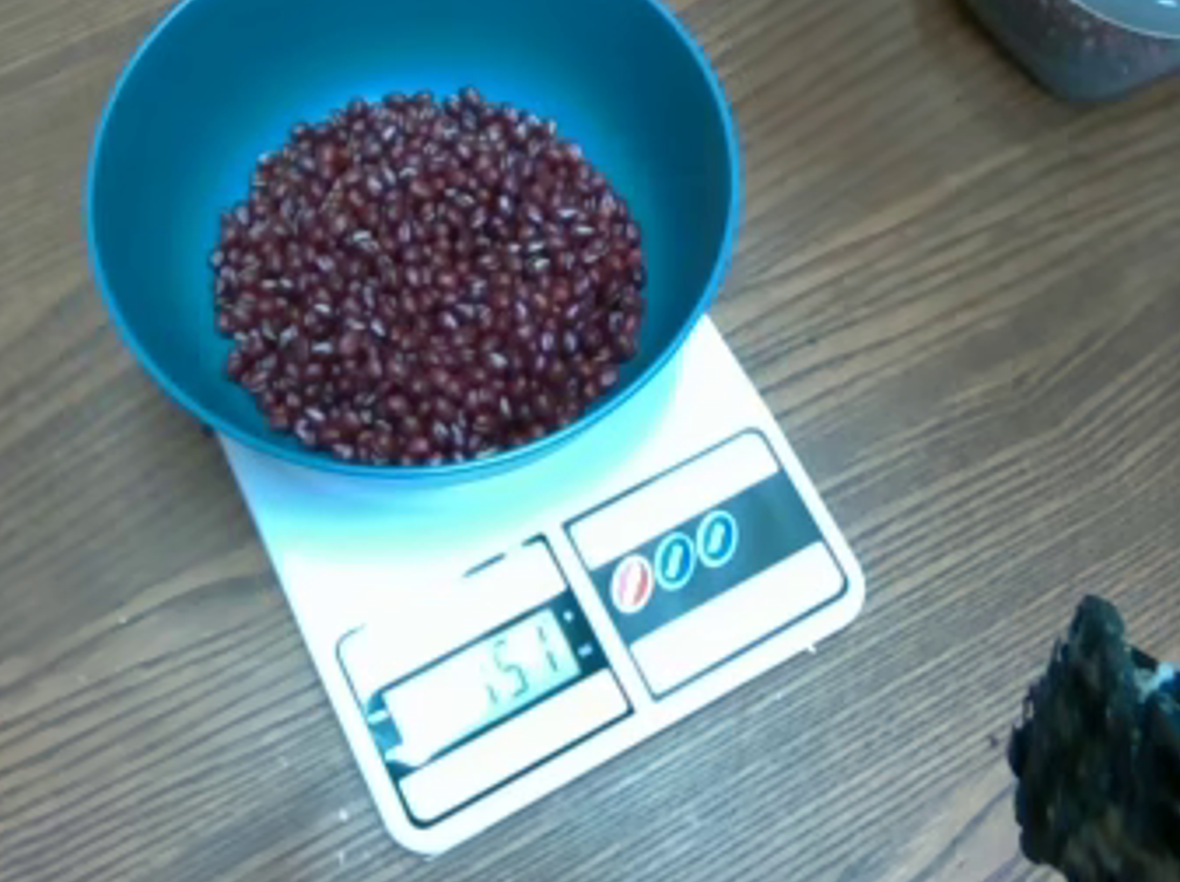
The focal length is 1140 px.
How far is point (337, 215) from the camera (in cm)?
34.0
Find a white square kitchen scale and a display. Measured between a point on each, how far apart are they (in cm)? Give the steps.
White square kitchen scale: pixel (544, 603), depth ~ 32.7 cm
Display: pixel (502, 670), depth ~ 32.0 cm
Gap across the image ~ 2.1 cm
Depth gap = 32.7 - 32.0 = 0.7 cm
Straight-line distance = sqrt(gap across the image**2 + depth gap**2) = sqrt(2.1**2 + 0.7**2) = 2.2 cm
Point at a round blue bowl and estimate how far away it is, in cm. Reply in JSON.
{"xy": [411, 1], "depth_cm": 35.0}
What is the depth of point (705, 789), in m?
0.322
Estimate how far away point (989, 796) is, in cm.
32.1
